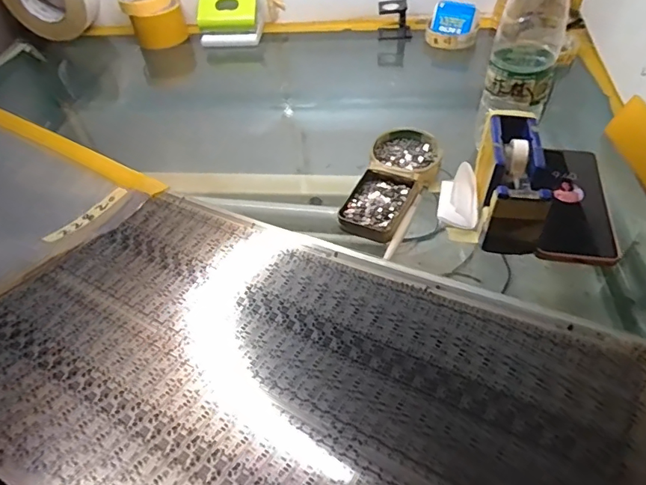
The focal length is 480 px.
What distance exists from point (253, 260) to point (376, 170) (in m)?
0.175

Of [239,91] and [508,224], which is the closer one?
[508,224]

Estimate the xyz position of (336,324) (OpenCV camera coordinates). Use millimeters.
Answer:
(12, 70, 409)

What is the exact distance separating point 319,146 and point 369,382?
0.944 meters

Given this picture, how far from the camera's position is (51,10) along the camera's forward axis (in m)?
0.900

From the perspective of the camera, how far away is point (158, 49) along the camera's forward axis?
2.896ft

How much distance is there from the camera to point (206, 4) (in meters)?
0.800

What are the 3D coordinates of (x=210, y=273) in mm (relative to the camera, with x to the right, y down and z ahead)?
(-110, 30, 468)

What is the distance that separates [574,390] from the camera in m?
0.317

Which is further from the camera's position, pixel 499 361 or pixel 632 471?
pixel 499 361

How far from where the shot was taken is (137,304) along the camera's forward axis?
1.461 feet

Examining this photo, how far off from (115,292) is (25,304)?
78mm

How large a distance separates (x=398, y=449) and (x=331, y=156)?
98.4 centimetres

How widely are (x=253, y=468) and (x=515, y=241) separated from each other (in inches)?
11.72

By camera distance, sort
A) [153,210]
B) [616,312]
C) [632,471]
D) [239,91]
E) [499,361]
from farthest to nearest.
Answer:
[239,91]
[616,312]
[153,210]
[499,361]
[632,471]

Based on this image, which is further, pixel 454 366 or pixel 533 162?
pixel 533 162

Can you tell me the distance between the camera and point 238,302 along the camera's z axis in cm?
43.9

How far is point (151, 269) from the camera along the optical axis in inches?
18.85

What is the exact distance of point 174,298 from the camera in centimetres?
45.1

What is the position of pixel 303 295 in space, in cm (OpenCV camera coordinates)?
(-1.8, 4.8, 43.4)

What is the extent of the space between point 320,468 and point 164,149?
3.025 ft

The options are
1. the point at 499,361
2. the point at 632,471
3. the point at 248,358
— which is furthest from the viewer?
the point at 248,358

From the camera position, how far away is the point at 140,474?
31.6 centimetres
